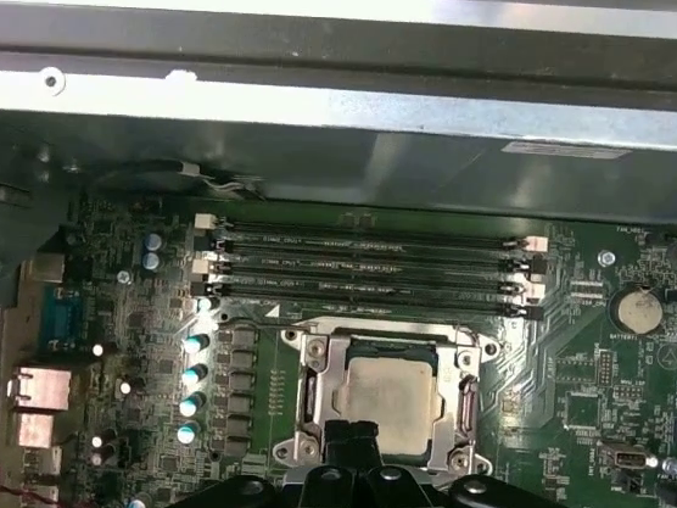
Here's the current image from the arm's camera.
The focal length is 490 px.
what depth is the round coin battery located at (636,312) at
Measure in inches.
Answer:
approx. 8.9 inches
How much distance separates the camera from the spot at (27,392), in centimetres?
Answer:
approx. 19.6 centimetres
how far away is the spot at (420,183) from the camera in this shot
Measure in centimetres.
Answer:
approx. 18.0 centimetres
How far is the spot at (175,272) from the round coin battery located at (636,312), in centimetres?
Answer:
approx. 21.5 centimetres
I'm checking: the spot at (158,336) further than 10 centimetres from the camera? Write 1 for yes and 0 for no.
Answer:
1
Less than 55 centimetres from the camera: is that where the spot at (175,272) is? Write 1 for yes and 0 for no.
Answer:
1
